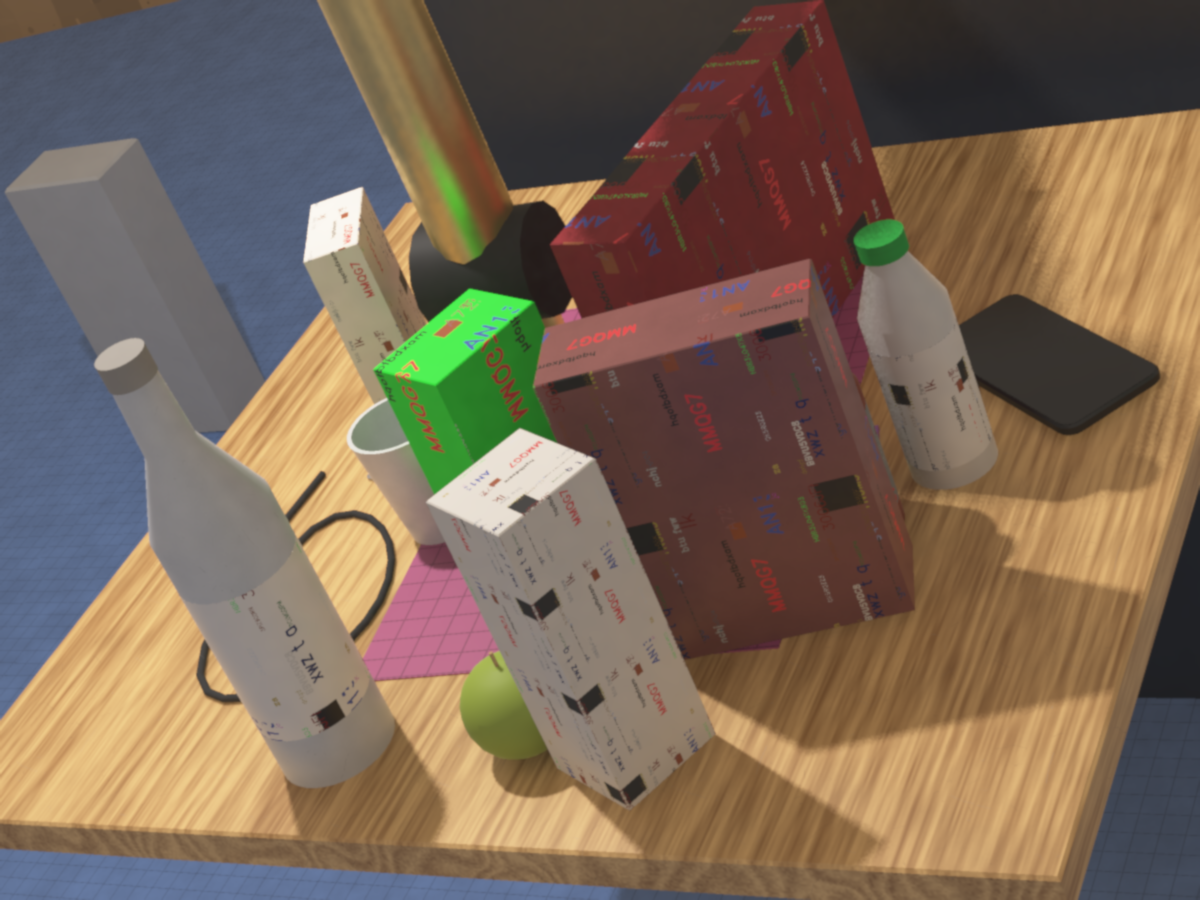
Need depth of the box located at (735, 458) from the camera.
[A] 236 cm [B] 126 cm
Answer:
B
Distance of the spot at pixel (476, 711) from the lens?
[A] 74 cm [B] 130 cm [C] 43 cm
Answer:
B
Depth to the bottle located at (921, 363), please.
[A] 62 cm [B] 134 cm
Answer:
B
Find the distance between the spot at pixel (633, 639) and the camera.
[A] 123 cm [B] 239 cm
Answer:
A
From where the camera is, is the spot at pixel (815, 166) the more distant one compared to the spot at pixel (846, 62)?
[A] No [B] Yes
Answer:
A
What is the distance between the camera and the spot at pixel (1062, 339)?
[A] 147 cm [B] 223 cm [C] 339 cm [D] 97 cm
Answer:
A
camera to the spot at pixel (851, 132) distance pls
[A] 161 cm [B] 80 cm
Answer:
A
